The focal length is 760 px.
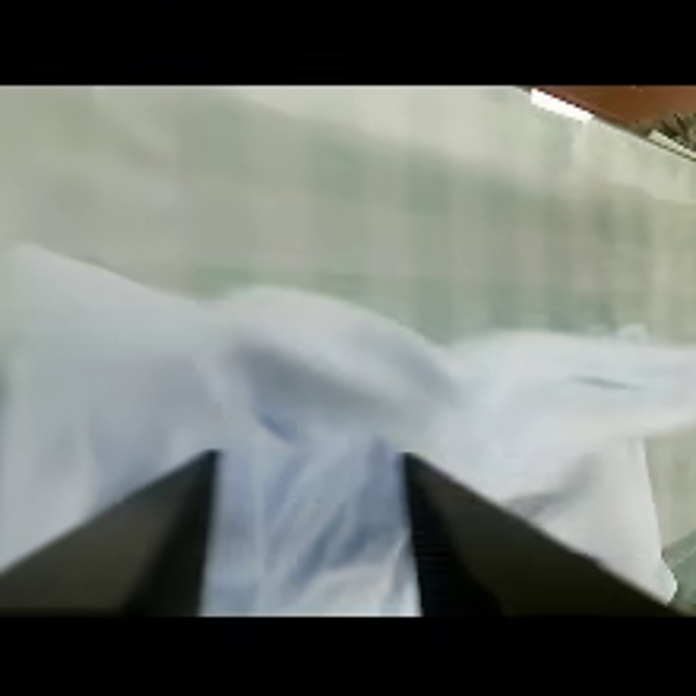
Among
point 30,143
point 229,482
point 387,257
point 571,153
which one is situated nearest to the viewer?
point 30,143

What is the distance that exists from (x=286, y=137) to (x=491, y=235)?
0.17 meters

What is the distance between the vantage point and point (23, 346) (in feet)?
0.87

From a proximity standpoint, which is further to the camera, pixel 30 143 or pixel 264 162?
pixel 264 162

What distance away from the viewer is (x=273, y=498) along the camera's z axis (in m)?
0.34

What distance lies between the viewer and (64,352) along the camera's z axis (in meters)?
0.27

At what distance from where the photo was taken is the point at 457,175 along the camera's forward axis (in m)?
0.46

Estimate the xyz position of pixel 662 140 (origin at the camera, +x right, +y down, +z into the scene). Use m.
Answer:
(0.276, -0.182, 0.680)

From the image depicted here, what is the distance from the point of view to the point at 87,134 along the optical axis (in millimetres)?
282

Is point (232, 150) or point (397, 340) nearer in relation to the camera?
point (232, 150)

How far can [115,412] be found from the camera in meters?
0.29

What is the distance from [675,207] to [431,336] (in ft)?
1.24

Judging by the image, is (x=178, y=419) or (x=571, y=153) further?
(x=571, y=153)

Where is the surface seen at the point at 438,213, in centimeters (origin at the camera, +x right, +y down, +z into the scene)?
(5.2, -7.7, 44.1)

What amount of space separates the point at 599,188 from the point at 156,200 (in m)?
0.40

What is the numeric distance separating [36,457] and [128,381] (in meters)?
0.04

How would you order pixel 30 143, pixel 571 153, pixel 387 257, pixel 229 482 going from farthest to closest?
pixel 571 153 → pixel 387 257 → pixel 229 482 → pixel 30 143

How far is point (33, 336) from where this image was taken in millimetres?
267

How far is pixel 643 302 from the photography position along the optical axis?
0.64m

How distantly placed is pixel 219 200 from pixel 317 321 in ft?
0.25

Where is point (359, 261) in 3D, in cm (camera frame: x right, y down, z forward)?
(0.6, -4.5, 39.2)

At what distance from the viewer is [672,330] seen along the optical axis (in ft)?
2.23

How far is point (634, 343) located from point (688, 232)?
0.16 metres
